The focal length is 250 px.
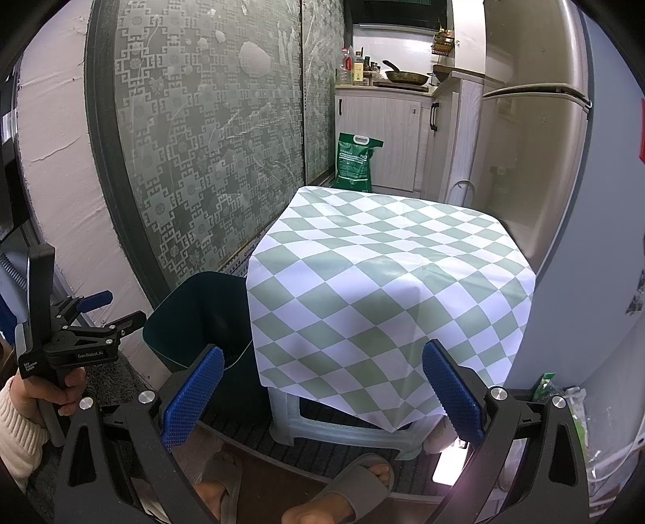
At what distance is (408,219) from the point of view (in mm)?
317

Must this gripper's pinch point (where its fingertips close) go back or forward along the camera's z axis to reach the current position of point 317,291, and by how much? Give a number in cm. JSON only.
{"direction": "forward", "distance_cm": 9.3}

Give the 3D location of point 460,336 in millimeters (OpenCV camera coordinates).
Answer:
(129, 61, 201)

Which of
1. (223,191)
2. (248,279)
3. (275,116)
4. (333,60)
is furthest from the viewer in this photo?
(333,60)

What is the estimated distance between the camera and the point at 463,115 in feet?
1.530

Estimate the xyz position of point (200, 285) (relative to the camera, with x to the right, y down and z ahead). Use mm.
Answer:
(-269, 30, 498)

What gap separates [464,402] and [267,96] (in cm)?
96.7

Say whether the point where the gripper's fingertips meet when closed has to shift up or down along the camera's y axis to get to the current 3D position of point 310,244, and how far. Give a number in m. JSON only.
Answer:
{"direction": "up", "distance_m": 0.064}

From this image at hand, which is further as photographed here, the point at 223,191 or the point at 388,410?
the point at 223,191

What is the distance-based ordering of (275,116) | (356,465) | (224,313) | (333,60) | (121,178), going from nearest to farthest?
1. (121,178)
2. (356,465)
3. (224,313)
4. (275,116)
5. (333,60)

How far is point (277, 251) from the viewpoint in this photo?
0.785ft

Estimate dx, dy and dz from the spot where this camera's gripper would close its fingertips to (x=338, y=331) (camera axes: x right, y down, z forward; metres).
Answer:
(0.014, 0.019, 0.097)

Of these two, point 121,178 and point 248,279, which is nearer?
point 248,279

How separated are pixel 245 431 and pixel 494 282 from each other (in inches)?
22.47

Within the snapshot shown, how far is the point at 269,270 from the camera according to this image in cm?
23.3

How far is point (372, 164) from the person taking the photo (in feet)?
4.754

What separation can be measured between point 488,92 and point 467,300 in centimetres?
49.5

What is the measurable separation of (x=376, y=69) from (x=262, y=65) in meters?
1.057

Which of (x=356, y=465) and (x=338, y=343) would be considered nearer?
(x=338, y=343)

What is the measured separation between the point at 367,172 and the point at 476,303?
4.484 ft

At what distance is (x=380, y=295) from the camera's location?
21.0cm

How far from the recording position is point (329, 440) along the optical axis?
386 millimetres

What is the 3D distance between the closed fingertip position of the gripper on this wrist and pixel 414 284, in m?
0.112

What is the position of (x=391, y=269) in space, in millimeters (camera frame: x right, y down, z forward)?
(62, -3, 215)

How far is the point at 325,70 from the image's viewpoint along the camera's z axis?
3.700 ft

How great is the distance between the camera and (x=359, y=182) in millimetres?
1419

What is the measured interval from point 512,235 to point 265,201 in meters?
0.832
